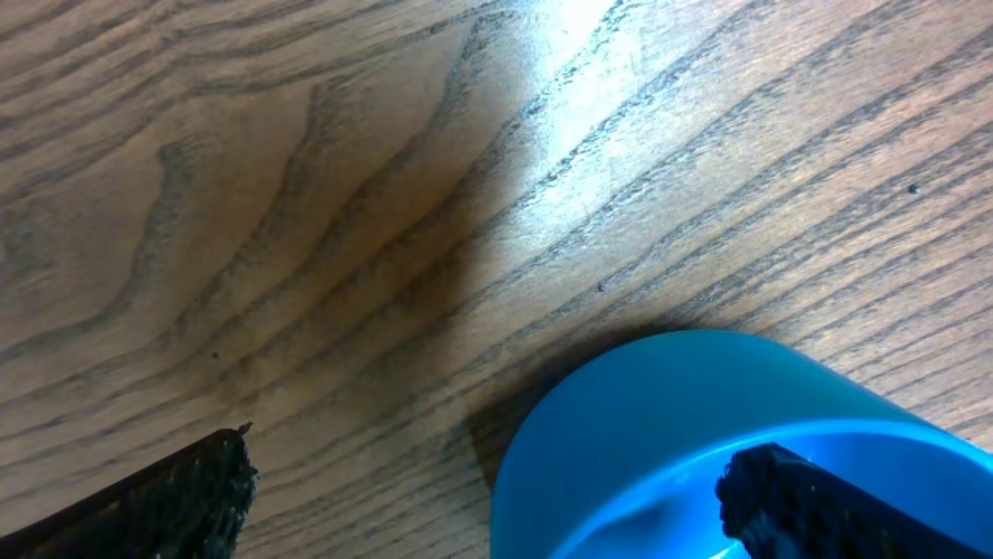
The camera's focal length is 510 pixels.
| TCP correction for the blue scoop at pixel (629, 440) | right: 2 cm, then up: 1 cm |
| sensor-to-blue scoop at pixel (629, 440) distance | 8 cm |
